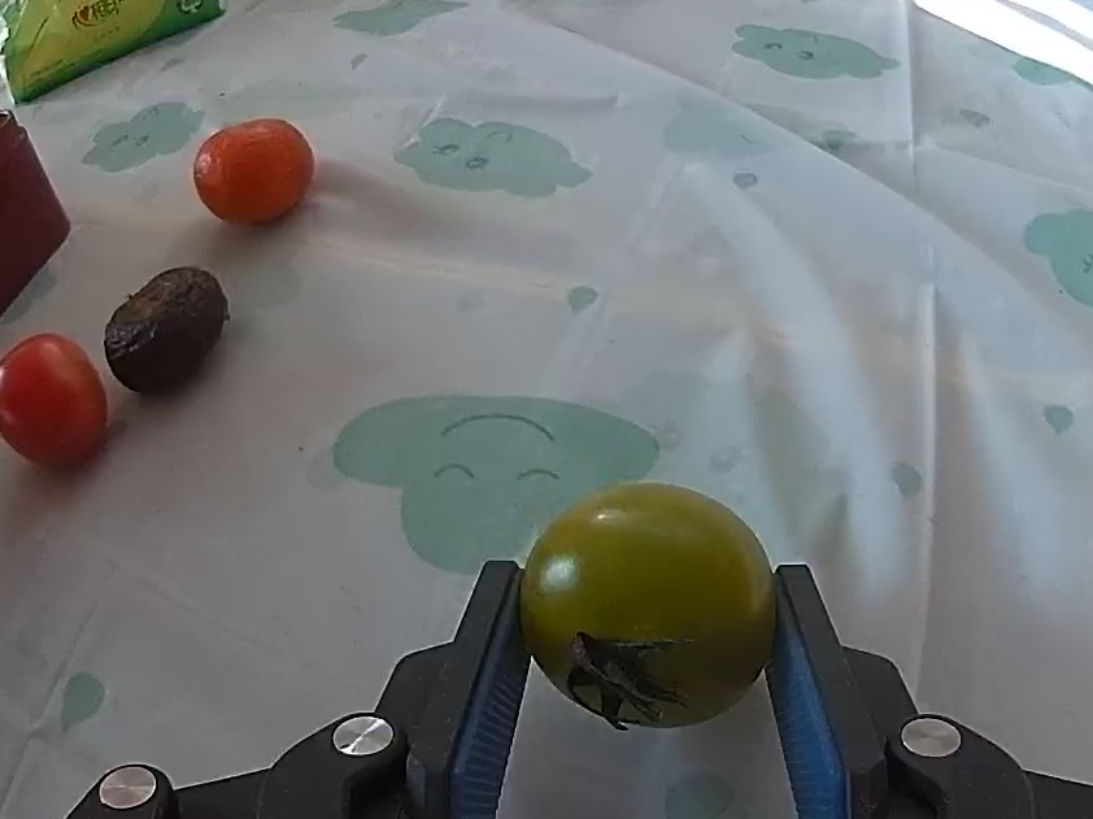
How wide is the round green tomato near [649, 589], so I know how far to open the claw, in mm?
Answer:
35 mm.
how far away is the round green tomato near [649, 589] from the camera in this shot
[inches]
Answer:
4.0 in.
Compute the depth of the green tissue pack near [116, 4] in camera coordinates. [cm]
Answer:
32.2 cm.
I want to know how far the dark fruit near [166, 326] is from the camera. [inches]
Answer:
6.6 in.
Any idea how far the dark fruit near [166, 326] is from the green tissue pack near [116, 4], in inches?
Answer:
11.5 in.
